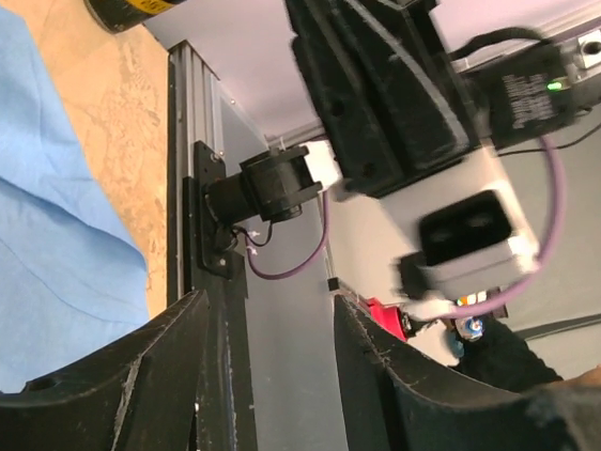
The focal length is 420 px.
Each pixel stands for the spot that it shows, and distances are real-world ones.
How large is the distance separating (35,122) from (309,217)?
0.71m

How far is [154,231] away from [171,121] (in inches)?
7.51

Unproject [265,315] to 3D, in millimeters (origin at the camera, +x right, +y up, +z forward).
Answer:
(-52, -135, 622)

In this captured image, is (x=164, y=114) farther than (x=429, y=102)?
Yes

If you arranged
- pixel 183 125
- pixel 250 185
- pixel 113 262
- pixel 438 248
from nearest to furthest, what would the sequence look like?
pixel 438 248 < pixel 113 262 < pixel 250 185 < pixel 183 125

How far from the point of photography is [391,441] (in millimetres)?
62

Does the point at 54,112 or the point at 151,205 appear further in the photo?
the point at 151,205

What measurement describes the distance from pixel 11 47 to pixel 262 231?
1.538ft

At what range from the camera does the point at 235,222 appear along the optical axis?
0.57 meters

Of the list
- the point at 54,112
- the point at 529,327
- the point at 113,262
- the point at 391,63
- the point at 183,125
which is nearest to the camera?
the point at 391,63

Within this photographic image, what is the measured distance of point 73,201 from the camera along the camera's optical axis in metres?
0.34

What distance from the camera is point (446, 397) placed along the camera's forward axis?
62 millimetres

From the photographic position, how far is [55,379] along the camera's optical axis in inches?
2.78

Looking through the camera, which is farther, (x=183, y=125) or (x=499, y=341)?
(x=499, y=341)

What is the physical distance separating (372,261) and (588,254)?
1.23 meters

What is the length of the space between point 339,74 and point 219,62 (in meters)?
0.61

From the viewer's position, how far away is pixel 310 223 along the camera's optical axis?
0.99 metres

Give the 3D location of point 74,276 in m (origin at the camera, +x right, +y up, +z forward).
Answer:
(-0.184, -0.041, 0.333)

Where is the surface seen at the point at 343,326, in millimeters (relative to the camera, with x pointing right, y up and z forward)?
(12, -27, 113)

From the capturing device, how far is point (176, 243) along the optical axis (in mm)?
500

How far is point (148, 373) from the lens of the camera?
0.08 m

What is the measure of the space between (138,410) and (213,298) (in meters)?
0.45

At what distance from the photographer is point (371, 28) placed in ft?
0.55
